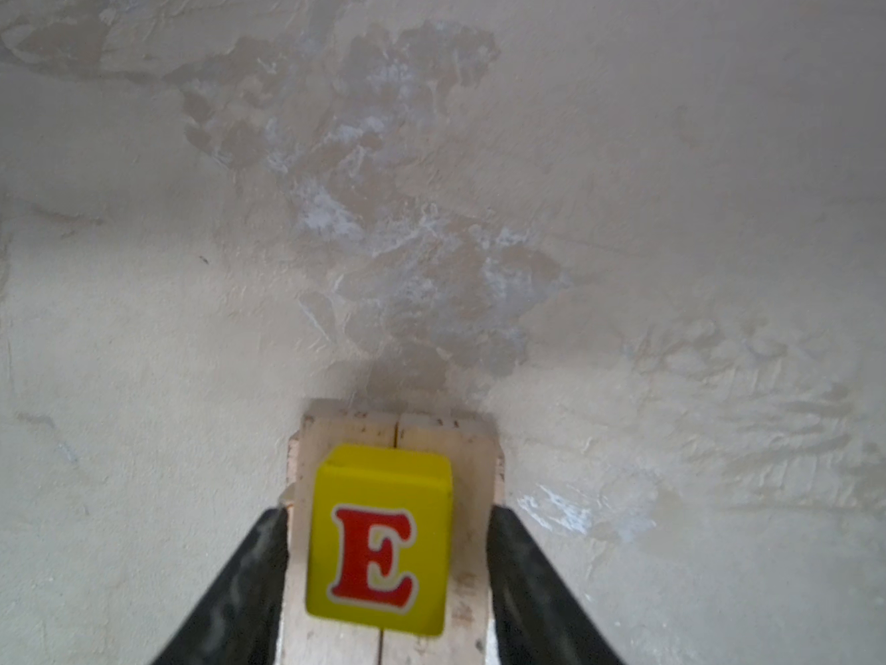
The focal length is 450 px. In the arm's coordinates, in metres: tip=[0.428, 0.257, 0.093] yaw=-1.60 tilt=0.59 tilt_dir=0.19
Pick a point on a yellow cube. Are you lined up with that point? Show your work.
Yellow cube: at (384, 492)
Going straight down, the gripper lands at: (383, 541)
Error right in the image ≈ 0.001 m
Error up in the image ≈ 0.010 m
Image right, in the arm's axes = (cos(yaw), sin(yaw)) = (cos(-1.60), sin(-1.60)) = (-0.029, -1.000)
Image up, in the arm's axes = (-sin(yaw), cos(yaw)) = (1.000, -0.029)
Move = error right · image right + error up · image up = 0.001 · (-0.029, -1.000) + 0.010 · (1.000, -0.029) = (0.010, -0.001) m
Goal = tip + move = (0.428, 0.257) + (0.010, -0.001) = (0.438, 0.256) m
Length of the move = √(0.010² + (-0.001)²) = 0.010 m
Lined up (within 0.02 m)? 0.010 < 0.02, so yes
